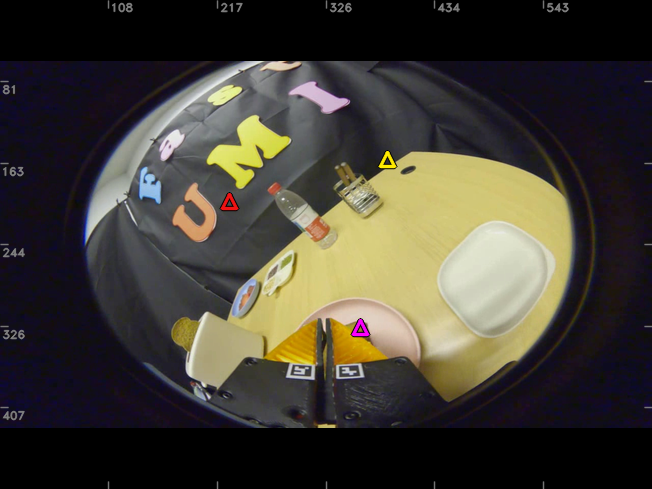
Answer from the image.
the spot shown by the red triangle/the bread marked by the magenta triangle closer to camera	bread marked by the magenta triangle
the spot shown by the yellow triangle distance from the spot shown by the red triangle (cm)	82.1
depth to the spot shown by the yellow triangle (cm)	65.9
